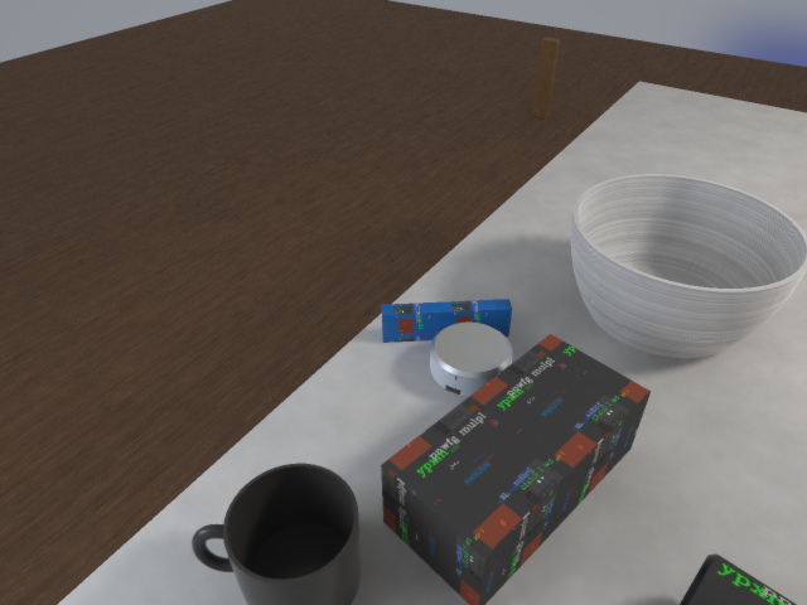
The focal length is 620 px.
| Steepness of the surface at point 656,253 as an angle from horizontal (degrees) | 62 |
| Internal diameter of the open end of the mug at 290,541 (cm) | 9 |
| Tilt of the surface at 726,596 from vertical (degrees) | 80 |
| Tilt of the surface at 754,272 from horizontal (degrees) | 70 |
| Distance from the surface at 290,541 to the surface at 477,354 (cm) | 25 |
